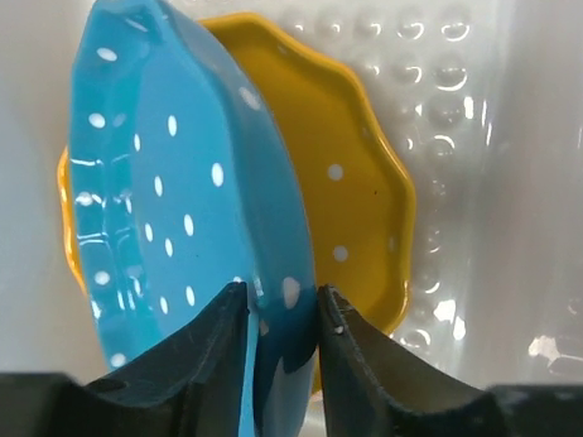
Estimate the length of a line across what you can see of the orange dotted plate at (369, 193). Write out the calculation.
Real span ≈ 13.8 cm
Edge pixels: (272, 23), (403, 319)
Span in pixels = sqrt((403 - 272)^2 + (319 - 23)^2) = 324 px
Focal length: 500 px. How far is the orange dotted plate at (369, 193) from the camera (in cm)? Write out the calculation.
Distance = focal length * real span / span in pixels = 500 * 13.8 / 324 = 21.3 cm
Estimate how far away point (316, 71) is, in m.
0.208
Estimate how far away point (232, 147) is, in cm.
12.1
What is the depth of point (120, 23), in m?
0.182
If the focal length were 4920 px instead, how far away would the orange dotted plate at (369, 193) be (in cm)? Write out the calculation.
Distance = focal length * real span / span in pixels = 4920 * 13.8 / 324 = 209.6 cm
